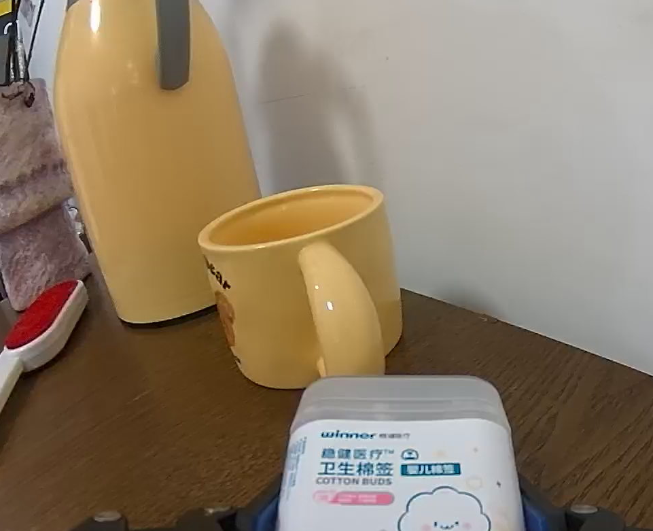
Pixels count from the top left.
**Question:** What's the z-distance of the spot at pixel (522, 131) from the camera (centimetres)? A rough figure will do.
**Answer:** 28 centimetres.

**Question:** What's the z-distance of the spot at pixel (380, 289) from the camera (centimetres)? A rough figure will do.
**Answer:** 24 centimetres.

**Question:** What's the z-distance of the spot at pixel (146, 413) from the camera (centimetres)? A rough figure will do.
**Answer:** 26 centimetres.

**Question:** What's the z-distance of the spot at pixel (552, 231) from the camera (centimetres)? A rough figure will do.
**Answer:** 29 centimetres.

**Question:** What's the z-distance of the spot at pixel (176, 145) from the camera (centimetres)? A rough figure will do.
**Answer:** 33 centimetres.

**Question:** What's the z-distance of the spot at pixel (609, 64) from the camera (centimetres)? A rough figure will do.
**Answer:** 22 centimetres.

